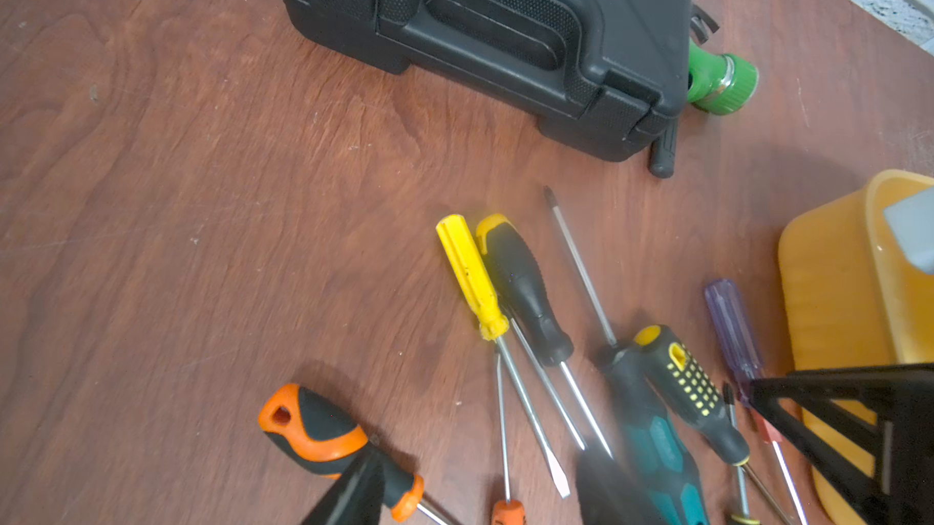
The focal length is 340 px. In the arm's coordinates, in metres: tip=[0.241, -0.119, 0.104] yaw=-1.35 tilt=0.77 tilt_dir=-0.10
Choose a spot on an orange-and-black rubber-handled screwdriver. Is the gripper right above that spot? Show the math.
Orange-and-black rubber-handled screwdriver: pixel (312, 430)
Where the gripper would land: (432, 407)
Error right in the picture ≈ -0.054 m
Error up in the picture ≈ -0.003 m
Picture right, in the arm's axes = (cos(yaw), sin(yaw)) = (cos(-1.35), sin(-1.35)) = (0.219, -0.976)
Picture up, in the arm's axes = (-sin(yaw), cos(yaw)) = (0.976, 0.219)
Move = error right × picture right + error up × picture up = -0.054 × (0.219, -0.976) + (-0.003) × (0.976, 0.219) = (-0.015, 0.052) m
Target = tip + move = (0.241, -0.119) + (-0.015, 0.052) = (0.226, -0.067) m
Distance to move = √((-0.015)² + 0.052²) = 0.054 m
Lined up (within 0.02 m)? 0.054 ≥ 0.02, so no
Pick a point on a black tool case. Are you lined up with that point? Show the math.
Black tool case: pixel (554, 27)
Where the gripper would land: (432, 407)
Error right in the picture ≈ 0.059 m
Error up in the picture ≈ 0.204 m
Picture right, in the arm's axes = (cos(yaw), sin(yaw)) = (cos(-1.35), sin(-1.35)) = (0.219, -0.976)
Picture up, in the arm's axes = (-sin(yaw), cos(yaw)) = (0.976, 0.219)
Move = error right × picture right + error up × picture up = 0.059 × (0.219, -0.976) + 0.204 × (0.976, 0.219) = (0.212, -0.013) m
Target = tip + move = (0.241, -0.119) + (0.212, -0.013) = (0.453, -0.132) m
Distance to move = √(0.212² + (-0.013)²) = 0.212 m
Lined up (within 0.02 m)? 0.212 ≥ 0.02, so no
